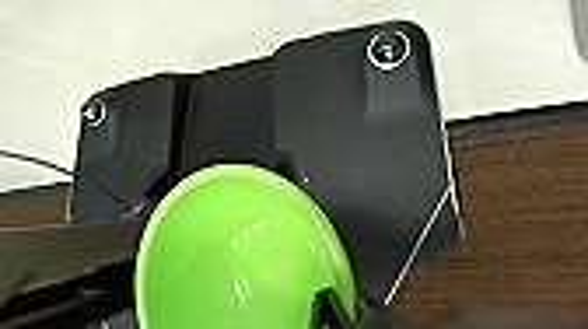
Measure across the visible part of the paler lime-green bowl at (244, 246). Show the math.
Real size ≈ 10.3 cm
Edges: (141, 246), (341, 246)
Size in the image = 341 − 141 = 200 px
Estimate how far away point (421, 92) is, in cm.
40.7
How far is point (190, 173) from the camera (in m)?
0.542
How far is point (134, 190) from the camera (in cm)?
53.9
